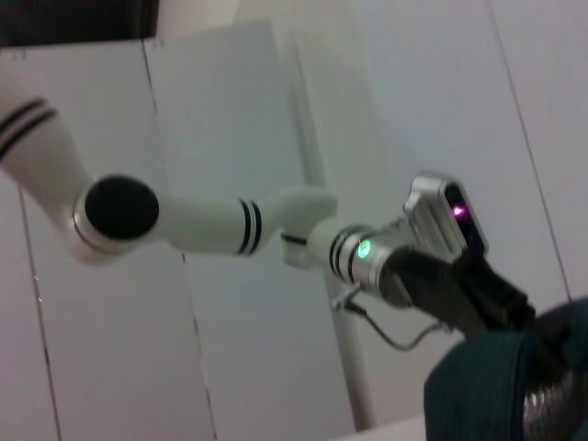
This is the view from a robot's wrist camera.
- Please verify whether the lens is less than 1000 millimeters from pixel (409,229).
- yes
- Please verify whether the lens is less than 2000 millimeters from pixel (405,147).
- yes
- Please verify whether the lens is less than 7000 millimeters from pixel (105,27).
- yes
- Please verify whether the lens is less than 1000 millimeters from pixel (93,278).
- no
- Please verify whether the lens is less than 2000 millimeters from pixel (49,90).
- yes
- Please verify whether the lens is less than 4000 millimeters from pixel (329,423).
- yes
